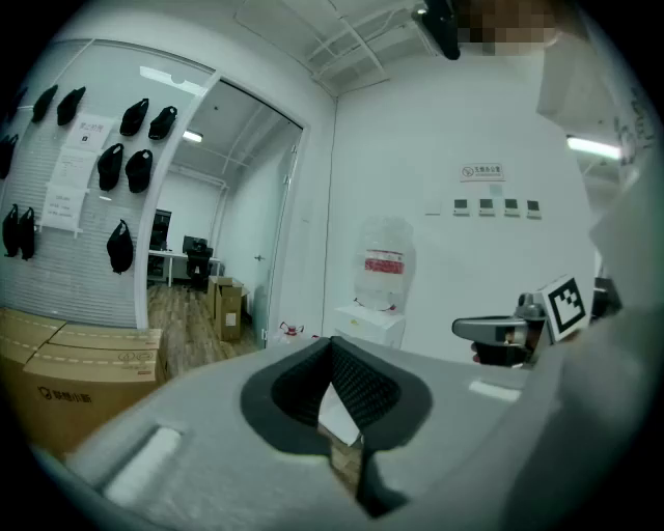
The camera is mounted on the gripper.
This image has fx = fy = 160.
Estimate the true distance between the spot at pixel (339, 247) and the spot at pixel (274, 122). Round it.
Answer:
~2.8 m.
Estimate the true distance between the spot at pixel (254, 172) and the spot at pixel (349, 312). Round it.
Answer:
~3.4 m.
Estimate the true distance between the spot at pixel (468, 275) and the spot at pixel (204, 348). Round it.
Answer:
~2.3 m.
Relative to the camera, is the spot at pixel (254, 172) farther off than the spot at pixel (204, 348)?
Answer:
Yes.
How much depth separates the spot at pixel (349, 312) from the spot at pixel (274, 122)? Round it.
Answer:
~1.4 m.
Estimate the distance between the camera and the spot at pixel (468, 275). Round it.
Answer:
~0.6 m.
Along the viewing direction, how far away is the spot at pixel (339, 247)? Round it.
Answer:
~1.2 m.
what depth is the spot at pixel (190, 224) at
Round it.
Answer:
~3.1 m.
